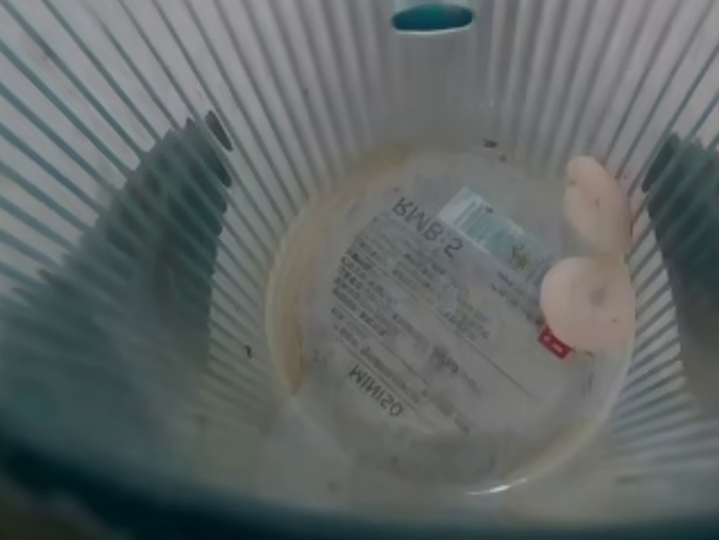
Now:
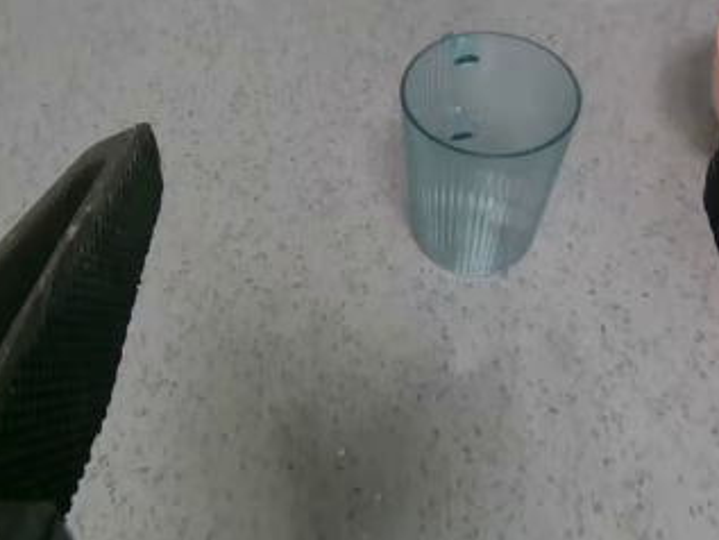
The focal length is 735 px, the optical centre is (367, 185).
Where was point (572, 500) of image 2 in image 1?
out of view
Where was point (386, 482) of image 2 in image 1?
out of view
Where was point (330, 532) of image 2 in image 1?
out of view
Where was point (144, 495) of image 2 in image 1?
out of view
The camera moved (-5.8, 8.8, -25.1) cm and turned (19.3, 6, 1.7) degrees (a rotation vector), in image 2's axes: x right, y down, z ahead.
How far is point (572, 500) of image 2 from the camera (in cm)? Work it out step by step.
Match in image 1: out of view, so can't triangulate
Estimated depth: about 32.9 cm
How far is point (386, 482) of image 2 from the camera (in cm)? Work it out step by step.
Match in image 1: out of view, so can't triangulate
Estimated depth: about 33.7 cm
